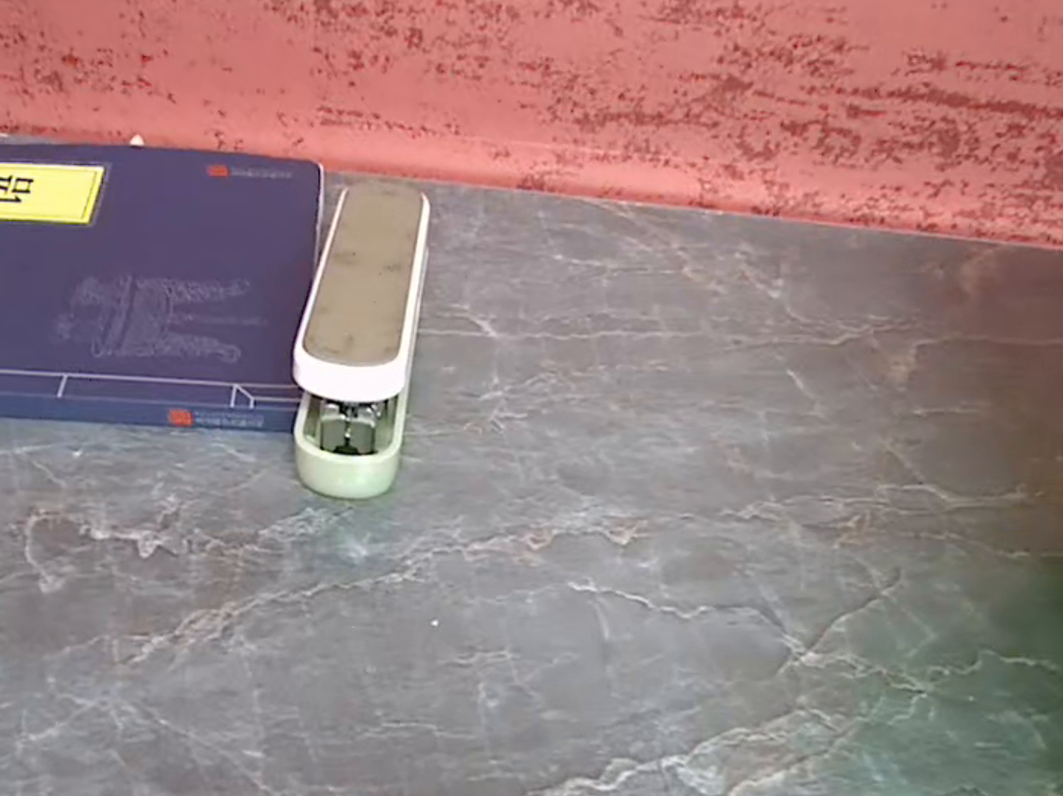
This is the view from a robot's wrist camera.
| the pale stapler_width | 0.030 metres |
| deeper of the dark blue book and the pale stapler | the dark blue book |
